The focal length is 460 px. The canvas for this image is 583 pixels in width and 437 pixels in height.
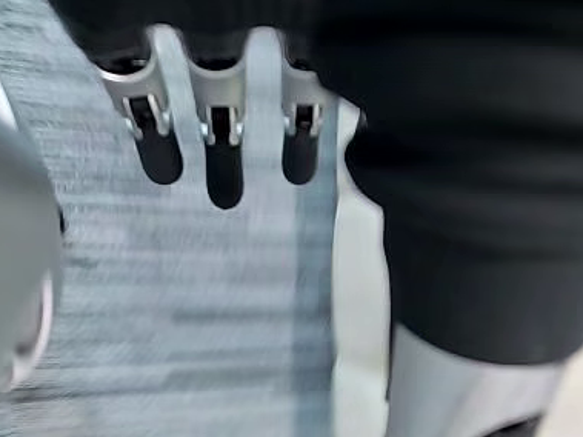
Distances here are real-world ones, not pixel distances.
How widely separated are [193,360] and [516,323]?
1.814 ft

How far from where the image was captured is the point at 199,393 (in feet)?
1.850

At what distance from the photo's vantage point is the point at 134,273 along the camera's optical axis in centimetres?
55.4

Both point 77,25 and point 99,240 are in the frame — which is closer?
point 77,25

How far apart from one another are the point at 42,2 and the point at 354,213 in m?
0.425

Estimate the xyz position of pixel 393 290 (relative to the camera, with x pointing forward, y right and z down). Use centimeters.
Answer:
(7.3, 1.6, 1.1)

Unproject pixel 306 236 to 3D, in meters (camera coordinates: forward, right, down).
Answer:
(0.642, 0.020, 0.025)

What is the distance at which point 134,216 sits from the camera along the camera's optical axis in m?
0.562

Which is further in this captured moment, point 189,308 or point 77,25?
point 189,308

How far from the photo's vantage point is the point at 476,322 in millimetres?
63

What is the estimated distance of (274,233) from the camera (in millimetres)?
625

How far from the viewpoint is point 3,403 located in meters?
0.484

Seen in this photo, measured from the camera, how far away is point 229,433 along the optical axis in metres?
0.570

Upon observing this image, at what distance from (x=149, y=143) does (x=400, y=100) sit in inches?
4.57

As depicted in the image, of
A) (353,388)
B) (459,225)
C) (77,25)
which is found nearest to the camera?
(459,225)

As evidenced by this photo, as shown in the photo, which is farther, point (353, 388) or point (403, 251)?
point (353, 388)

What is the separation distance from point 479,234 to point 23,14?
0.620m

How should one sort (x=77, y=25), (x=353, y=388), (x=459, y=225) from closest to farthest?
(x=459, y=225), (x=77, y=25), (x=353, y=388)

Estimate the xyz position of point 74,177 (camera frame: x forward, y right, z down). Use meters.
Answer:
(0.541, -0.253, -0.047)

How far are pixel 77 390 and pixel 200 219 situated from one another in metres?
0.252

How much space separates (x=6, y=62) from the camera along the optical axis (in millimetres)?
526

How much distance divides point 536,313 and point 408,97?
0.105 feet

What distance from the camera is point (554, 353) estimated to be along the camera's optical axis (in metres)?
0.064
